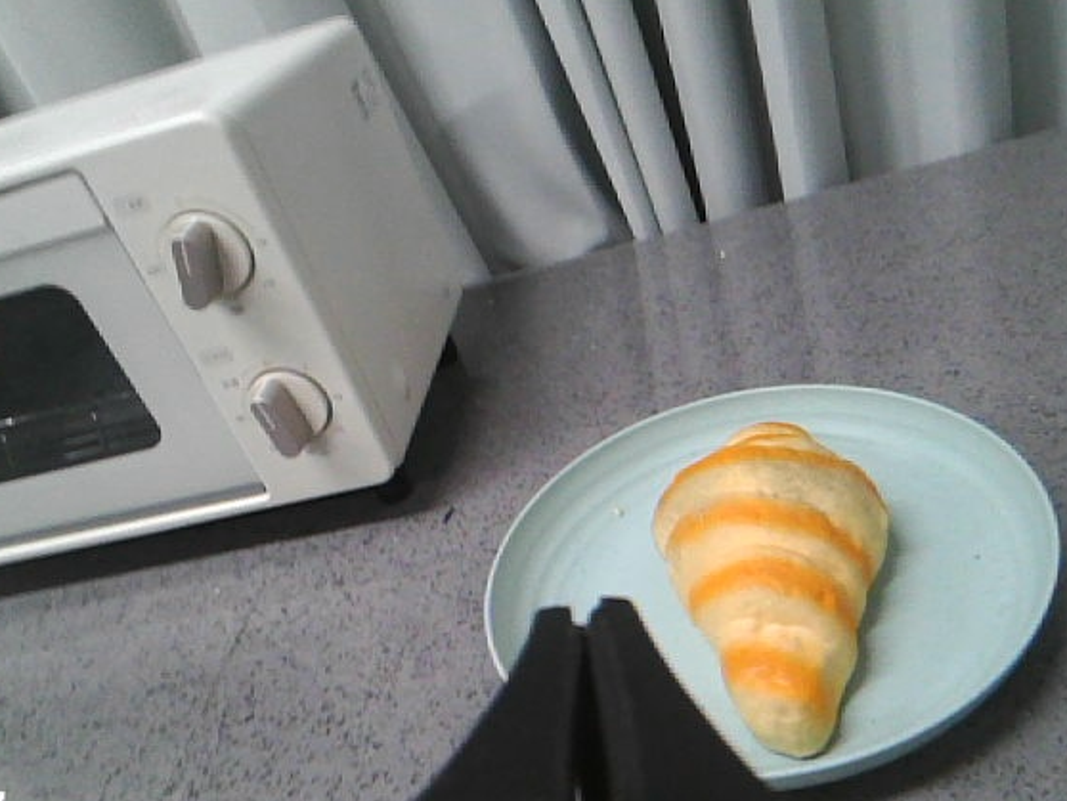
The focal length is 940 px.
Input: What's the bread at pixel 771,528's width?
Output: 3 inches.
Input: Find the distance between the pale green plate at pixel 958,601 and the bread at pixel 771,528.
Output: 3 inches.
